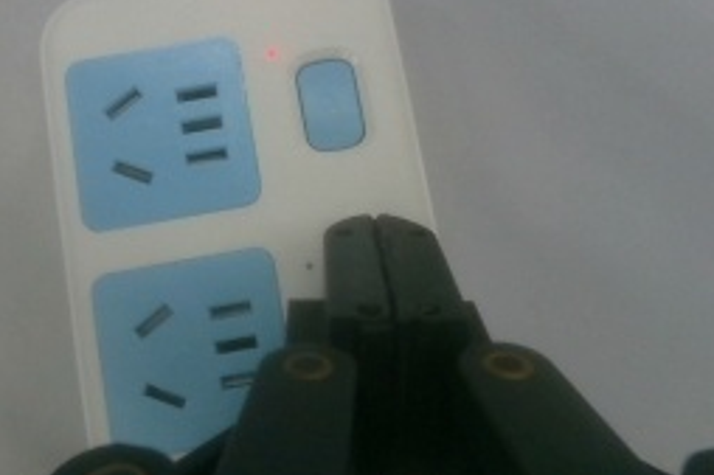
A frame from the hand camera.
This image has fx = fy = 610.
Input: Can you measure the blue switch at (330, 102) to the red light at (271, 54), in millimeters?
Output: About 15 mm.
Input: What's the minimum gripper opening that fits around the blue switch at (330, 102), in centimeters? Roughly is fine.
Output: 1 cm or so.
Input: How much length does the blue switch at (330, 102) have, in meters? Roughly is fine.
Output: I'd guess 0.02 m.
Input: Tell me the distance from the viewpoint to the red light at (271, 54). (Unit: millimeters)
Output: About 121 mm from the camera.
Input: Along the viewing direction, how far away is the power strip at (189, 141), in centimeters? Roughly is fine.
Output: It's 12 cm away.
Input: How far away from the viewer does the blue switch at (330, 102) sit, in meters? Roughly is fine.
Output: 0.12 m.
